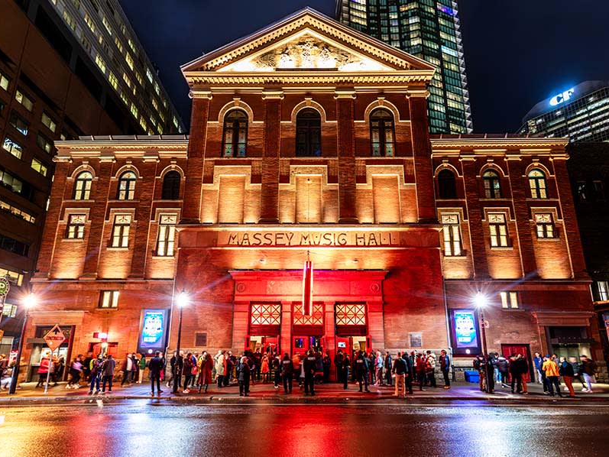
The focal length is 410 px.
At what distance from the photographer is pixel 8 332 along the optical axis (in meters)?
41.6

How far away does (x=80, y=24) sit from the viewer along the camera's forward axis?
185ft

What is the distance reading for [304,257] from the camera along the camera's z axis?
27.6 meters

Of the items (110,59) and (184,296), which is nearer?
(184,296)

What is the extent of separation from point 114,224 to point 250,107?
1383 centimetres

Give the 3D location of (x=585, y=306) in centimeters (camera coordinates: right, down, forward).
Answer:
(2006, 553, 2938)

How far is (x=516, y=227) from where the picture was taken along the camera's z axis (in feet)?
103

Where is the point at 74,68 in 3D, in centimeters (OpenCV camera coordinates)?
(-2904, -2022, 5256)

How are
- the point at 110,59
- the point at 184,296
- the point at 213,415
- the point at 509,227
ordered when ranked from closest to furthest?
the point at 213,415, the point at 184,296, the point at 509,227, the point at 110,59

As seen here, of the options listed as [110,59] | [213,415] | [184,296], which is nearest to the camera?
[213,415]

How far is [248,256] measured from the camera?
27.8 metres

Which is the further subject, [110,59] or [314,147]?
[110,59]

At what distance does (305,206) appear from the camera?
1155 inches

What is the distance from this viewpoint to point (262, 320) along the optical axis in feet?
88.0

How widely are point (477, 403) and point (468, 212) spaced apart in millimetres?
17640

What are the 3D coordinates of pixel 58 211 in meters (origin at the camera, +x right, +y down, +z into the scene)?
(-19.19, -1.34, 32.47)

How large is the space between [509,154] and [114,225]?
31558 mm

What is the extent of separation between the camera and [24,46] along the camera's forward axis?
43934 mm

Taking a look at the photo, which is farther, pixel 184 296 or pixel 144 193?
pixel 144 193

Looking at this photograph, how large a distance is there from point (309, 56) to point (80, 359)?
26798 millimetres

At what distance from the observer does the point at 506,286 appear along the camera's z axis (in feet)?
98.6

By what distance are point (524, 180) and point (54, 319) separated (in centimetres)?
3675

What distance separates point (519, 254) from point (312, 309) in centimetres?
1636
